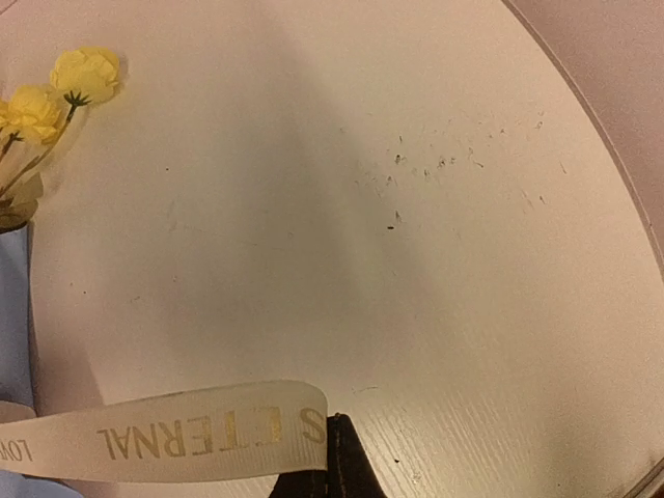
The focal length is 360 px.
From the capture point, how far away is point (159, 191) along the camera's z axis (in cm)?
19.7

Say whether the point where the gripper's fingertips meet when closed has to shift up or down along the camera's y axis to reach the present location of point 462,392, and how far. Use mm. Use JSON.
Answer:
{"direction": "down", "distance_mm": 28}

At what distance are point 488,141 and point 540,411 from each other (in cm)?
16.8

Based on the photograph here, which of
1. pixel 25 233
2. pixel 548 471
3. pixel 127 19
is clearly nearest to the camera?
pixel 548 471

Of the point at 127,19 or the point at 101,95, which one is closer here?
the point at 101,95

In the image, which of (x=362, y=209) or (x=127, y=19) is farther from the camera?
(x=127, y=19)

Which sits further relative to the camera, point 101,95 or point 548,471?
point 101,95

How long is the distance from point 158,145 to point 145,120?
0.024 metres

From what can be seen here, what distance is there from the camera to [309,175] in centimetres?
19.6

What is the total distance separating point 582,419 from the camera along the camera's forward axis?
0.560ft

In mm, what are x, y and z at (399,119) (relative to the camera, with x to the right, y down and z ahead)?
(45, -77, 200)

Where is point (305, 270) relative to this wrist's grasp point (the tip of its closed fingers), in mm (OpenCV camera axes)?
(-12, -40, 94)

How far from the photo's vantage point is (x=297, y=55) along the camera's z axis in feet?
0.683

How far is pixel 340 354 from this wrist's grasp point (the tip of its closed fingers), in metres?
0.088

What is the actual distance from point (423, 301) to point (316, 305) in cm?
5.7

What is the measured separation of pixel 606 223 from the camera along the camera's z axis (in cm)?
18.8

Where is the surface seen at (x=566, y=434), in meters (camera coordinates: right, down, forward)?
(0.154, 0.117, 0.170)

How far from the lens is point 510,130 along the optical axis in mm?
198

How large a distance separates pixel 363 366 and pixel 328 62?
183 millimetres

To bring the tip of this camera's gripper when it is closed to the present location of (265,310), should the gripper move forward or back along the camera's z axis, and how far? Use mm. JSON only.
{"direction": "forward", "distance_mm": 92}

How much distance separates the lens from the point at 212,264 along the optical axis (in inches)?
7.47

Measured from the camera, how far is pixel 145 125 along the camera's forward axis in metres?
0.204

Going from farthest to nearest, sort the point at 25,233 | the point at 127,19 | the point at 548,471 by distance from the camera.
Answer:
the point at 127,19 → the point at 25,233 → the point at 548,471

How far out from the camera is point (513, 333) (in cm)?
18.1

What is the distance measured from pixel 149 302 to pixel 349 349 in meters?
0.115

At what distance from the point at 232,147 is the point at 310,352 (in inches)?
4.87

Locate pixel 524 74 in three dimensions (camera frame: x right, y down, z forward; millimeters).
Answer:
(141, -124, 205)
